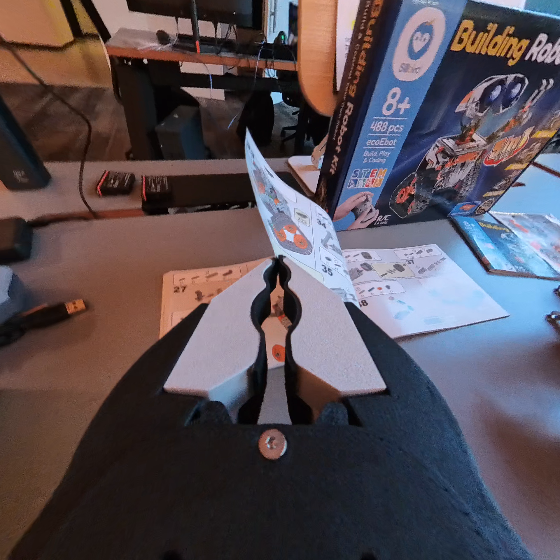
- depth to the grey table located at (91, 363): 0.19 m.
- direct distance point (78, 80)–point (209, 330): 4.95 m.
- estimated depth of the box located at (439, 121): 0.26 m.
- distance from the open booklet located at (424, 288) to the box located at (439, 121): 0.18 m.
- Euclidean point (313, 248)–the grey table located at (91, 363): 0.20 m.
